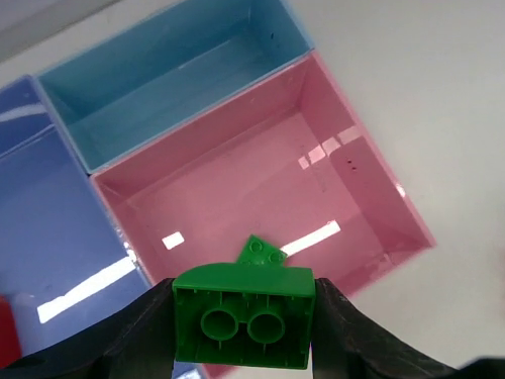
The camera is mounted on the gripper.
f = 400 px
Taking x to grow rightward, would the offset dx = x_centre - x_object for the blue tray @ (26, 234) be positive or negative?
Answer: positive
Suppose you stand behind the camera facing the same way. Which shoulder, left or right, is the blue tray @ (26, 234) closer to?
Answer: left
